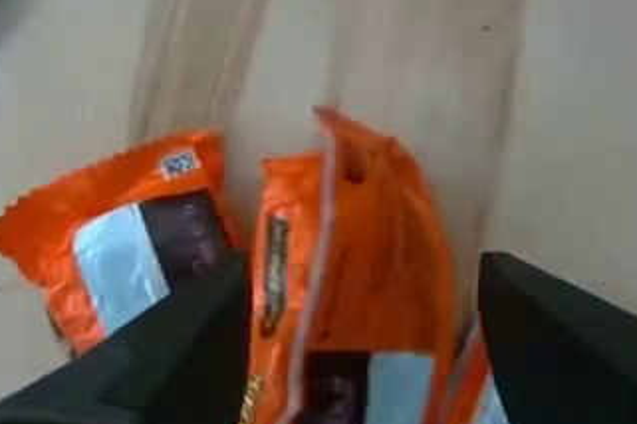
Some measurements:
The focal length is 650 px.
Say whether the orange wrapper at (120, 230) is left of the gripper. yes
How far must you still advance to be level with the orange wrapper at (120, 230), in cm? Roughly 2.0 cm ahead of the tips.
